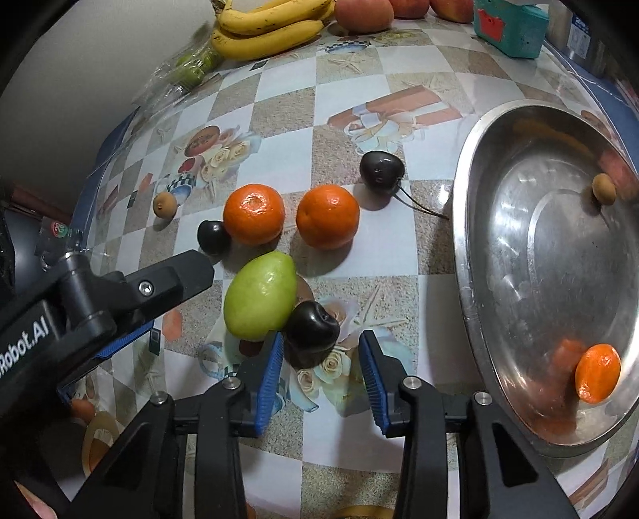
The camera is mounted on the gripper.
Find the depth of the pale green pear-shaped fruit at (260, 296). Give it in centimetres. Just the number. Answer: 12.2
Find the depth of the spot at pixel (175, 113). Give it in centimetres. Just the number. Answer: 25.8
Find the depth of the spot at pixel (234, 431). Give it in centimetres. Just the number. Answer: 6.1
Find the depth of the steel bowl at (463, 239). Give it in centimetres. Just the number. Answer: 9.4
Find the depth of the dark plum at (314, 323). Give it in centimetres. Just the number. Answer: 12.1
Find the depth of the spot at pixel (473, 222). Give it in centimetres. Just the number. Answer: 10.2
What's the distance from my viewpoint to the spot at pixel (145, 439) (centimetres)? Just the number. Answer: 4.7
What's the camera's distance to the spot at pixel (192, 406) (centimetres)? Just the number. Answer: 6.7
